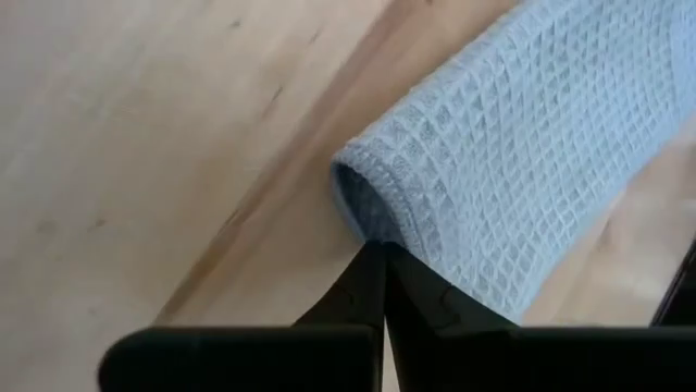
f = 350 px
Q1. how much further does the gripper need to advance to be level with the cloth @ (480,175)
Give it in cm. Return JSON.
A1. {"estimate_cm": 2.2}

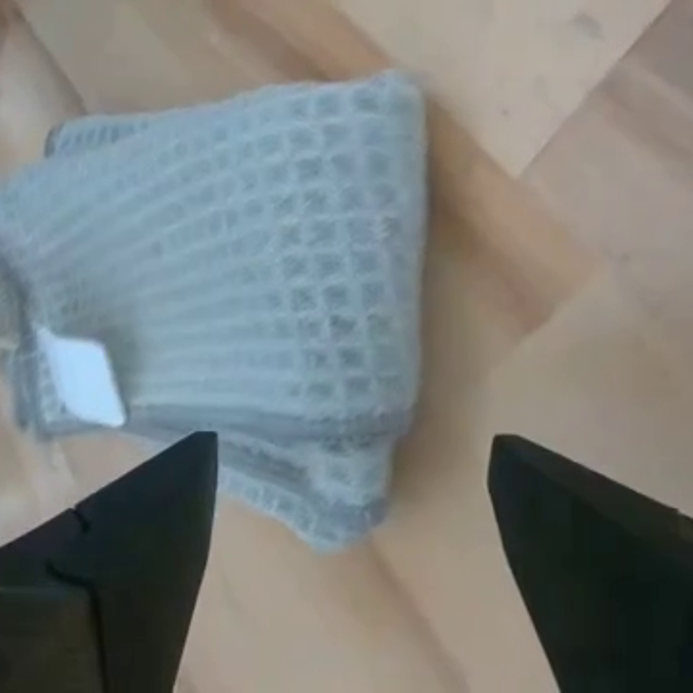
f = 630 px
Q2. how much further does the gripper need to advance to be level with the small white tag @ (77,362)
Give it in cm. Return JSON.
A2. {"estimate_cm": 11.3}

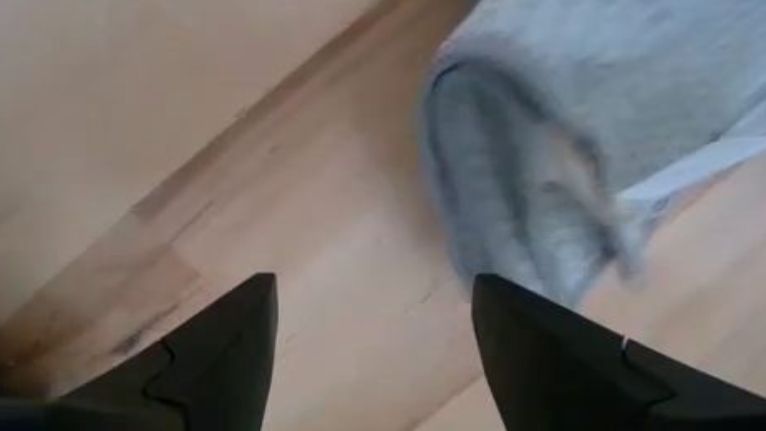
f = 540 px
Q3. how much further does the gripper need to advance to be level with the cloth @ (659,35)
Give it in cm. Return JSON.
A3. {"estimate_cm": 6.1}

